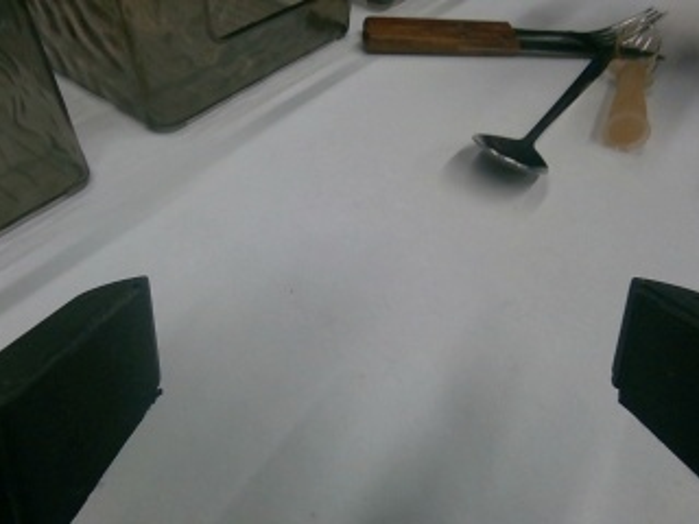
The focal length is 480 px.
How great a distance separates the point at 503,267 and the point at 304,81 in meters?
0.149

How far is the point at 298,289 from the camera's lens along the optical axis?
169mm

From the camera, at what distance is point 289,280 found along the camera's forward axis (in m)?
0.171

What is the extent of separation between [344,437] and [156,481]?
52mm

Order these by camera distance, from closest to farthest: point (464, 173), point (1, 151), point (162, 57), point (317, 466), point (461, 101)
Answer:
point (317, 466) → point (1, 151) → point (162, 57) → point (464, 173) → point (461, 101)

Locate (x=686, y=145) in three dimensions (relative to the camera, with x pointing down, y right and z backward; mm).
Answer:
(-62, 180, -254)

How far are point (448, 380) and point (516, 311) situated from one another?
4.1 centimetres

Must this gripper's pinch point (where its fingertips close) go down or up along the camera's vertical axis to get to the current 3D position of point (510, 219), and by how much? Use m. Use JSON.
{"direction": "up", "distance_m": 0.026}

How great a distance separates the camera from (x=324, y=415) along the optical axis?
0.461ft

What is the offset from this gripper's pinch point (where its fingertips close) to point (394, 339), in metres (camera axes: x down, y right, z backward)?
(0.019, 0.007, -0.046)

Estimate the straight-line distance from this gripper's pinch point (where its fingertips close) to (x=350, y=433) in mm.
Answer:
49

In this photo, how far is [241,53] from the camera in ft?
0.743

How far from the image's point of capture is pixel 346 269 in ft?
0.580

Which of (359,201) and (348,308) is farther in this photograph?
(359,201)

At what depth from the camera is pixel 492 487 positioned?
13.2 cm

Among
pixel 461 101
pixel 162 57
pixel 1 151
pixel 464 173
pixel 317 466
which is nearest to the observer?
pixel 317 466

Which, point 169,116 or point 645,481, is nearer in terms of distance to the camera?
point 645,481

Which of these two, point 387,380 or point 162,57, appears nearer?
point 387,380

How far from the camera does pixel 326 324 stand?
0.527 feet

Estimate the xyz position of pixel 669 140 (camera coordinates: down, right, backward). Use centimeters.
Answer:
(-6.5, 17.2, -25.6)

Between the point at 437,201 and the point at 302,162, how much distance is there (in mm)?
63

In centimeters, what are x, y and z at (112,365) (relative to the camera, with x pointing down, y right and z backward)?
(1.6, -3.6, -7.2)

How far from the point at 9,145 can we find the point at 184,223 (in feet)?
0.203

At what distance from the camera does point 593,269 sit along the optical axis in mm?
190

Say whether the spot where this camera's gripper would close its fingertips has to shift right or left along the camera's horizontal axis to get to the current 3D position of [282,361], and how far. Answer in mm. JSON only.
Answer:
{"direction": "left", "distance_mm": 29}

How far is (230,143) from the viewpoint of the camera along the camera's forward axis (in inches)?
8.54
